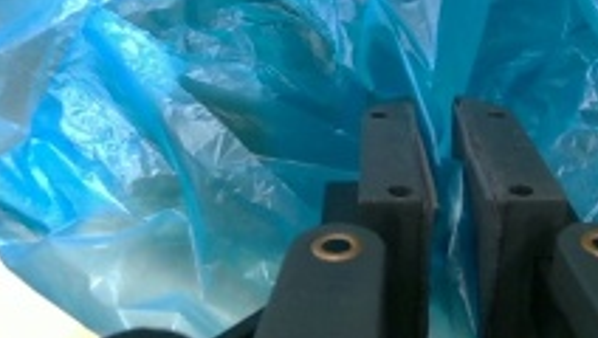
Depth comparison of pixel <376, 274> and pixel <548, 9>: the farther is pixel <548, 9>.
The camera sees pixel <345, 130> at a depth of 129 millimetres.
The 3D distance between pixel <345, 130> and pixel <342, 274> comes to 65 millimetres.
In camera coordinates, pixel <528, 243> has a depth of 76 millimetres.
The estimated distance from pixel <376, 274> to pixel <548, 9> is 97 millimetres.
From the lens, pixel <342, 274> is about 67 millimetres away.
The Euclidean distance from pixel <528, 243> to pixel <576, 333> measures 16 millimetres.
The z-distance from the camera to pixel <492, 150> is 86 millimetres.
